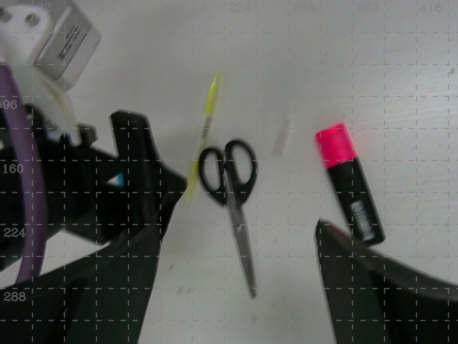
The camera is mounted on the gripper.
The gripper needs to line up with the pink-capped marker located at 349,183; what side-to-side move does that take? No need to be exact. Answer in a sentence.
To line the gripper up with the pink-capped marker located at 349,183, it needs to move 9 centimetres right.

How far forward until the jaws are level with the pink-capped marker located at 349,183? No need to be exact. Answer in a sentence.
Measured along the approach axis, the fingertips are short of the pink-capped marker located at 349,183 by 9 centimetres.

